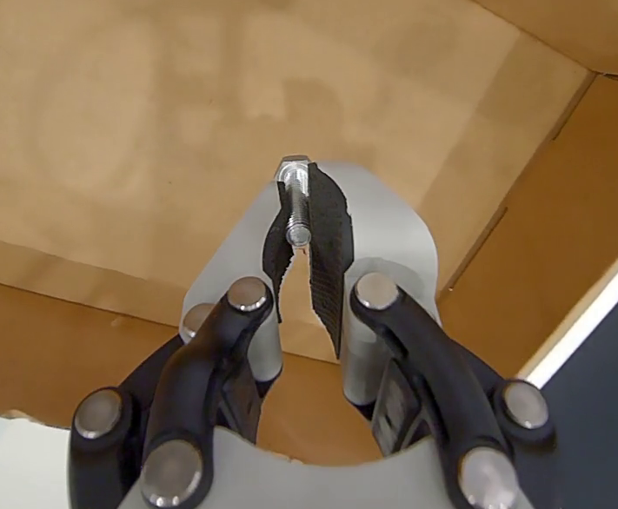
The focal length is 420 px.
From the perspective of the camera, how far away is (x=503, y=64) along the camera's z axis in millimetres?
163

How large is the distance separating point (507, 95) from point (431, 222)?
71mm

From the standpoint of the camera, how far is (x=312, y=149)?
0.598ft

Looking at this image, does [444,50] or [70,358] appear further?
[70,358]

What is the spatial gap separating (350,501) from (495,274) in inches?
6.52

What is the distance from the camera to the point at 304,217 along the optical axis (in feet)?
0.418

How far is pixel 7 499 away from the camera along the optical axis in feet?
1.074

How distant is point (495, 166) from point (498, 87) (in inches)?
1.52

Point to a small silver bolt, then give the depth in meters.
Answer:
[295, 201], 0.127 meters

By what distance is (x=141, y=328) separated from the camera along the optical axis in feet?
0.733

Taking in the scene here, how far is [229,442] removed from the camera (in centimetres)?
6.8

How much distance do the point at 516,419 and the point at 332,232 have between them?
6.2 cm

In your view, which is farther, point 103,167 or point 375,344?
point 103,167

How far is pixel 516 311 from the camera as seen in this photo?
7.29 inches

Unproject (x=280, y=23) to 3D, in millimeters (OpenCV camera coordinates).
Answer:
(-13, -88, 151)

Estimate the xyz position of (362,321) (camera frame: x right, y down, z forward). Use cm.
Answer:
(1.0, 1.3, 8.7)

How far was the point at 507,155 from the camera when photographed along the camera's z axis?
0.616 ft

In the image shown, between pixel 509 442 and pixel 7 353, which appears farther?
pixel 7 353
